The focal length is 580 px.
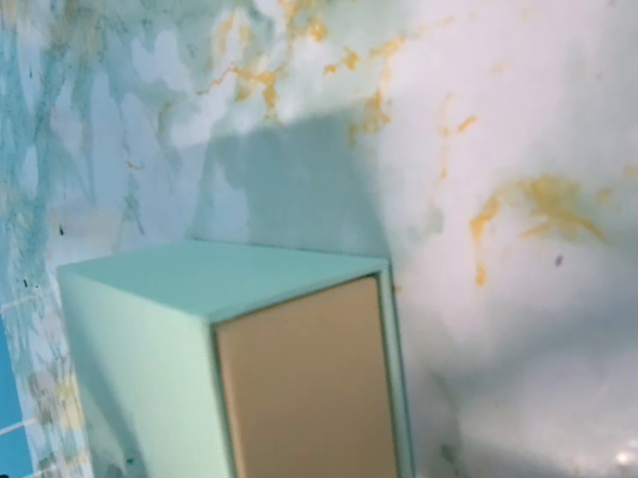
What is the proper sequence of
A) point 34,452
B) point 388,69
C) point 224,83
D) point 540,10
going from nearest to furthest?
point 540,10 < point 388,69 < point 224,83 < point 34,452

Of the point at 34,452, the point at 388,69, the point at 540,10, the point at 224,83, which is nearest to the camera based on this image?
the point at 540,10

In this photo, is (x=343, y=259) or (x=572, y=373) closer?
(x=572, y=373)

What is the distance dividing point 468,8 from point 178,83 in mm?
106

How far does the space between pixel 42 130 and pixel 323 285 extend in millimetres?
258

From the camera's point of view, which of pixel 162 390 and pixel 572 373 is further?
pixel 162 390

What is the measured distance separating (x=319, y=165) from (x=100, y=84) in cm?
14.0

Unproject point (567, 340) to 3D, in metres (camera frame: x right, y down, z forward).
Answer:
(0.034, 0.013, 0.075)

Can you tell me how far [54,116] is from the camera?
0.947ft

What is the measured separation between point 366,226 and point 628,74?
0.054 metres

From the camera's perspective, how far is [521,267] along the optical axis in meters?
0.080

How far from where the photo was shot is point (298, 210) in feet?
0.415

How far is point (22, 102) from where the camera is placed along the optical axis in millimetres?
344

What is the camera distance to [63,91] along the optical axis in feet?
0.880

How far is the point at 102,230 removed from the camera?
0.827 ft

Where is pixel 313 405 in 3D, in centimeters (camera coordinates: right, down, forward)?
(0.0, 2.5, 9.5)

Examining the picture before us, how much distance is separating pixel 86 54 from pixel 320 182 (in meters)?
0.154

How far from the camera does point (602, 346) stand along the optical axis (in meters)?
0.071

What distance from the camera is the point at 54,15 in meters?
0.263

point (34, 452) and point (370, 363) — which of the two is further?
point (34, 452)

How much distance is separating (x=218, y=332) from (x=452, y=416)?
0.135 feet

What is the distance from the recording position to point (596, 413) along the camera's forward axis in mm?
74

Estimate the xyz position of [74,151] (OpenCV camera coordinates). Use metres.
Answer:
(-0.103, -0.036, 0.267)
